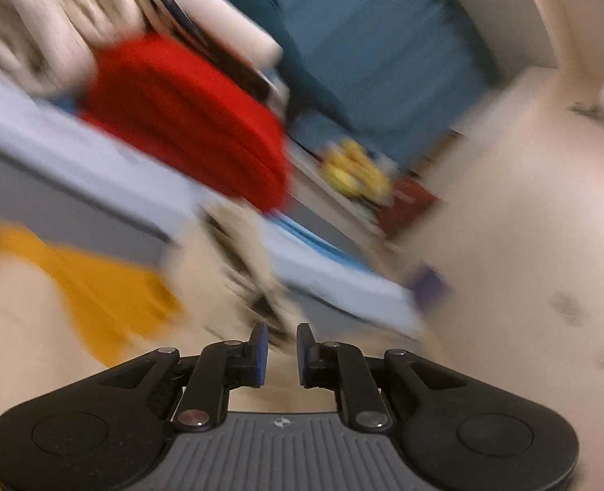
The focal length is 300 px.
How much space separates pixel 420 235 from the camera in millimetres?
1625

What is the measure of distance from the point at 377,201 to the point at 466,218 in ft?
1.958

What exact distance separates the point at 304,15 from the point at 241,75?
4.068 feet

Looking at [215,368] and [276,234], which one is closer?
[215,368]

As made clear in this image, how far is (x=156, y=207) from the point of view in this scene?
49.1 cm

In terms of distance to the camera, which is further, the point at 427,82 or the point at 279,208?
the point at 427,82

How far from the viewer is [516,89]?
4.811 feet

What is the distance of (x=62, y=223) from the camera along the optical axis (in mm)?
318

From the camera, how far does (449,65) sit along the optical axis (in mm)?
1762

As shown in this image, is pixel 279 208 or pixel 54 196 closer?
pixel 54 196

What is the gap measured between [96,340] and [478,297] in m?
1.629

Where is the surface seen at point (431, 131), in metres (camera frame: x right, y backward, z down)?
(0.997, -2.044, -0.876)

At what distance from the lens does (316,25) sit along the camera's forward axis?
4.781 feet

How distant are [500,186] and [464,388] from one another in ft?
6.400

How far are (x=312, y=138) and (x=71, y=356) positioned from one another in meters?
1.843

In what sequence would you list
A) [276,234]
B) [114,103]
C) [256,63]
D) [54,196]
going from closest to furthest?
[54,196] < [114,103] < [256,63] < [276,234]

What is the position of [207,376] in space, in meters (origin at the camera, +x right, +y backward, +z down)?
(-0.026, -0.076, 0.037)

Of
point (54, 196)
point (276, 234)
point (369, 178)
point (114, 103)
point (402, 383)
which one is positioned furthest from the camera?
point (369, 178)

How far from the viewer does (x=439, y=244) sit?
168.6 centimetres

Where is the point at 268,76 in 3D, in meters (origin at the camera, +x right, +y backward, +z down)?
(-0.083, -0.689, -0.438)

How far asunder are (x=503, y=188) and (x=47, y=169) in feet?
6.694

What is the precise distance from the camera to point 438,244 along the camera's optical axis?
66.26 inches

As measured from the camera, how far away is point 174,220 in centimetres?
51.4
